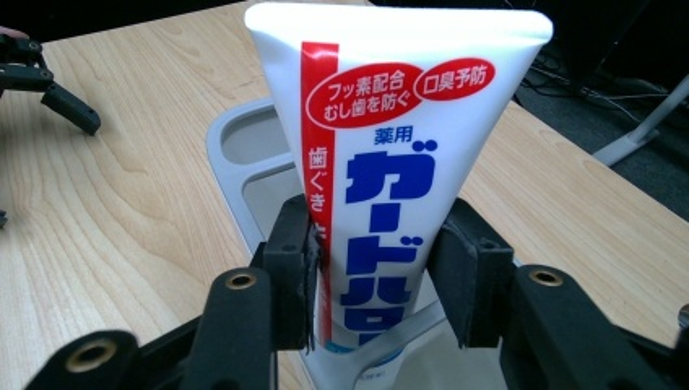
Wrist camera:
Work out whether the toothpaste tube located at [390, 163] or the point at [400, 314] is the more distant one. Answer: My answer is the point at [400, 314].
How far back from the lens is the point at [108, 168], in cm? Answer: Somewhere near 27.0 cm.
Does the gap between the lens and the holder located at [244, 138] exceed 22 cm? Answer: no
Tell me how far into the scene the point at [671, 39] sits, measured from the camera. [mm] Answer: The camera is 1505 mm from the point at [671, 39].
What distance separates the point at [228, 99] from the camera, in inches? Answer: The point at [228, 99] sits about 13.0 in away.
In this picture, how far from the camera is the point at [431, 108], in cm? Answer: That's 6.2 cm.
